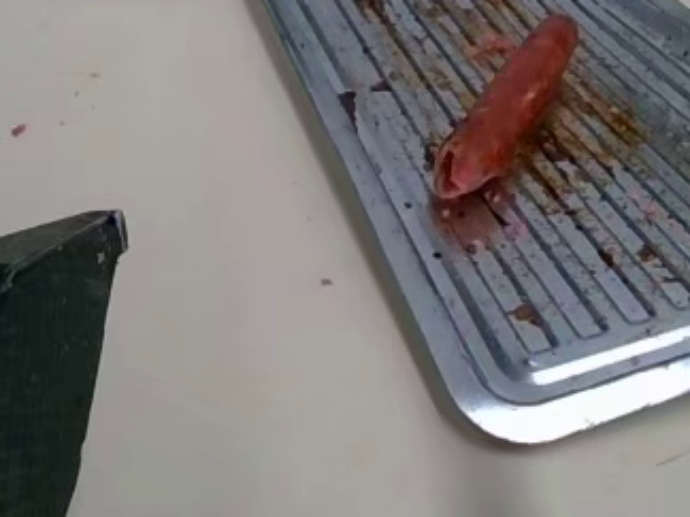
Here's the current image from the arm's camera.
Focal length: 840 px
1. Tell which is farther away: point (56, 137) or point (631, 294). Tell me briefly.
Point (56, 137) sits farther back.
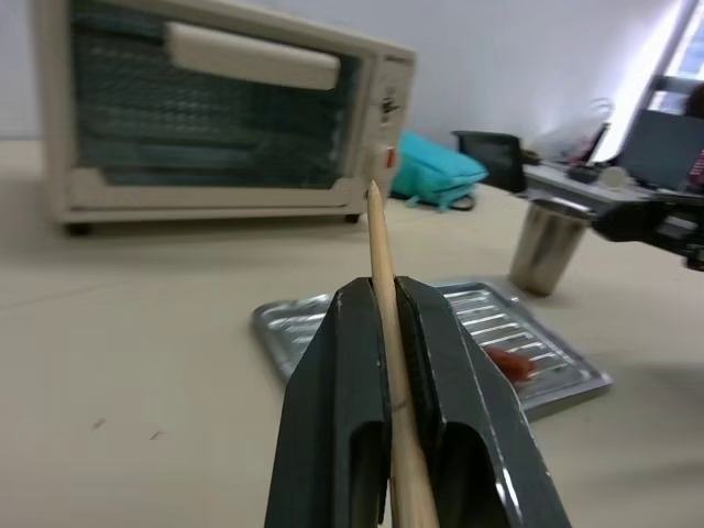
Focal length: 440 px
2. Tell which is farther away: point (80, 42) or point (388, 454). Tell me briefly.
Point (80, 42) sits farther back.
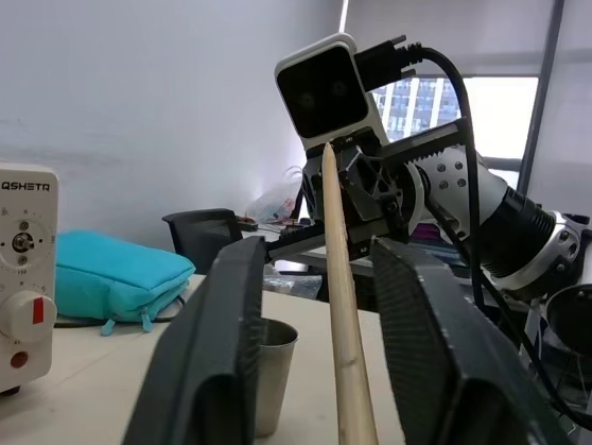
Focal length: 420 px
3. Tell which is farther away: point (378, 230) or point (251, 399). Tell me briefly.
Point (378, 230) sits farther back.
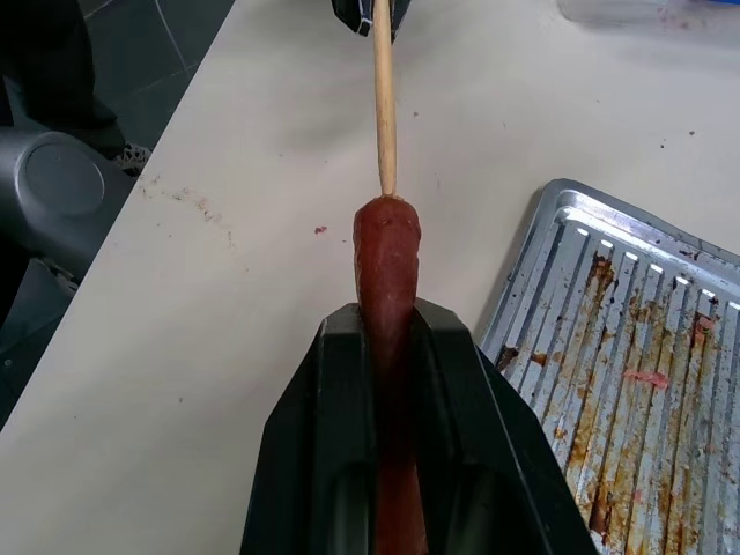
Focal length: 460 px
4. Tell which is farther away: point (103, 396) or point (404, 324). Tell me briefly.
Point (103, 396) sits farther back.
